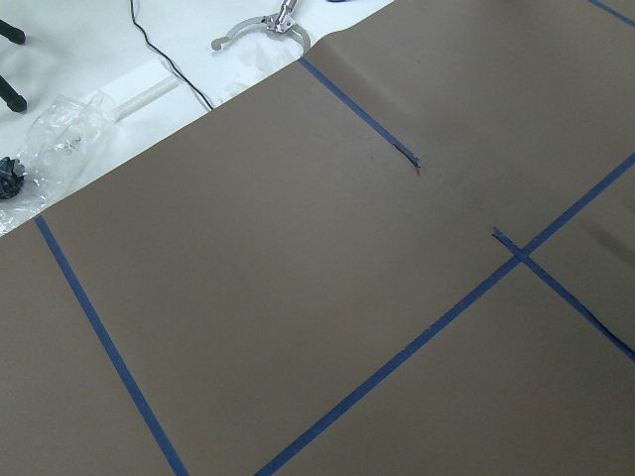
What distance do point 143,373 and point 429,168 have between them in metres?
0.39

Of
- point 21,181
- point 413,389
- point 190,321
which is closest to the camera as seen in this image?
point 413,389

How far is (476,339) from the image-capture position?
464 mm

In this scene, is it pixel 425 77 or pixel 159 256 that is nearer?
pixel 159 256

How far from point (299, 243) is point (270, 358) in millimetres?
132

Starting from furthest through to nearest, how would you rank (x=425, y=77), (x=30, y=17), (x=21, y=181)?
1. (x=30, y=17)
2. (x=21, y=181)
3. (x=425, y=77)

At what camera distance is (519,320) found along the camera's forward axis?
0.47 m

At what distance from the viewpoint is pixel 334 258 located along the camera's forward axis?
0.51m

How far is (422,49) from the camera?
651 millimetres

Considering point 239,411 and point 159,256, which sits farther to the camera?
point 159,256

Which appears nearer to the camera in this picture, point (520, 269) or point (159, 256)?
point (520, 269)

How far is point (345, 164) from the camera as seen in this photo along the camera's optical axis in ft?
1.87

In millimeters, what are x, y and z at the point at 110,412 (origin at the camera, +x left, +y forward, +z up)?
(204, 453, -169)

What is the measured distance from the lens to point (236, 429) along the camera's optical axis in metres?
0.44

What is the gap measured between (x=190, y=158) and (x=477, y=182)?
355 mm

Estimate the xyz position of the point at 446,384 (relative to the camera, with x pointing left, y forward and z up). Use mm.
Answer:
(-125, 446, -139)

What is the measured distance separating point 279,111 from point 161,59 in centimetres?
34.3

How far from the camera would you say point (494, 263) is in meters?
0.50

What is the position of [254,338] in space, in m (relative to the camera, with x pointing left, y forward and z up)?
(0.066, 0.477, -0.101)

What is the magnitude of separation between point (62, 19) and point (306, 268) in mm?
767

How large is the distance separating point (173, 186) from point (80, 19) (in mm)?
555

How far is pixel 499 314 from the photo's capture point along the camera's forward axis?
473 mm

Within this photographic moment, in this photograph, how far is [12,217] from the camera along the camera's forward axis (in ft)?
2.20
